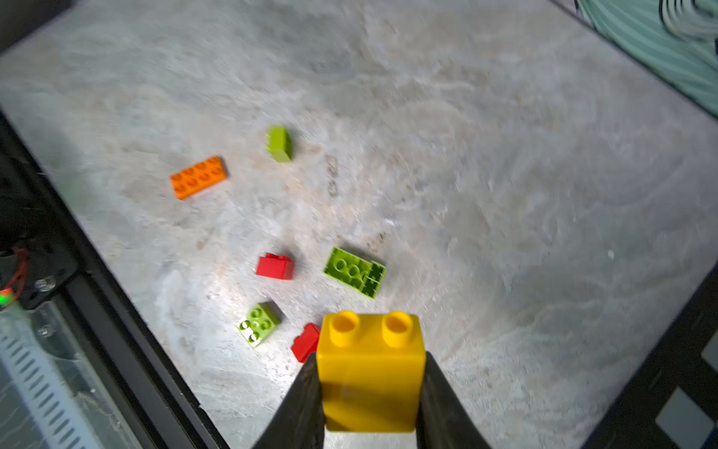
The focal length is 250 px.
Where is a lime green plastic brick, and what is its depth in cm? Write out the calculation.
Location: (360, 273)
Endpoints: (328, 260), (380, 283)
Size in the image = √((380 − 328)² + (283 − 260)²) = 57 px
Physical size ≈ 6.8 cm
Depth = focal length × physical size ÷ size in the image = 250 × 6.8 ÷ 57 = 29.8 cm
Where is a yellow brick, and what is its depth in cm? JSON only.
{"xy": [370, 350], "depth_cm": 8.6}
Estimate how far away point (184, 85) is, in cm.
36.2
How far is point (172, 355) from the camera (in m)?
0.288
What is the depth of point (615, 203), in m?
0.324
